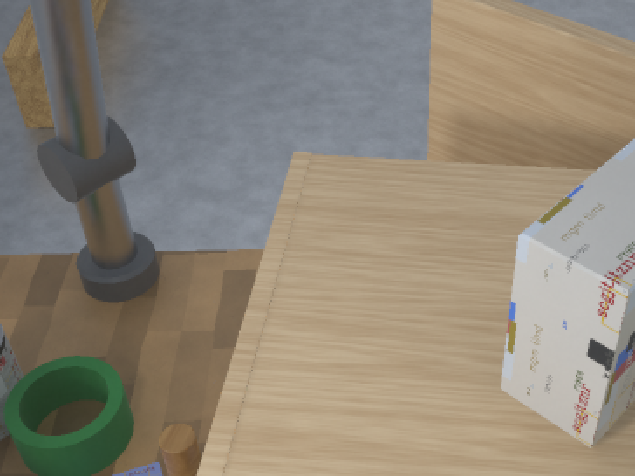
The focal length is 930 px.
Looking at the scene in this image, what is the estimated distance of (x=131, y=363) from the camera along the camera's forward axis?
2.981ft

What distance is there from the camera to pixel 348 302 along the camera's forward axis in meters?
0.326

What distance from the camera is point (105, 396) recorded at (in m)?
0.864

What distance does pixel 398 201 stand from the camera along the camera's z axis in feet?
1.200

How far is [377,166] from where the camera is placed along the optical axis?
1.257 feet

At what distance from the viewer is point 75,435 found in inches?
31.10

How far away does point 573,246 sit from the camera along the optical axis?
0.243 meters

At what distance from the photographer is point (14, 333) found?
948mm

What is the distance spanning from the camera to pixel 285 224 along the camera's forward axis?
35.9 cm
